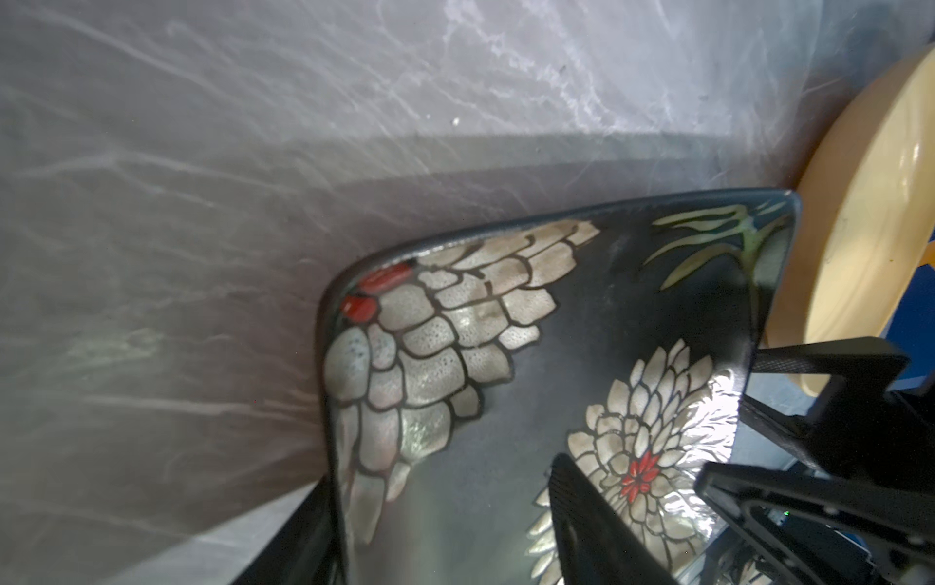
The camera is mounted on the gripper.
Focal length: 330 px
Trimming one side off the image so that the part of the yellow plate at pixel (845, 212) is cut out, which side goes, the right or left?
right
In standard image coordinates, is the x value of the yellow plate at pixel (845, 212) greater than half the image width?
yes
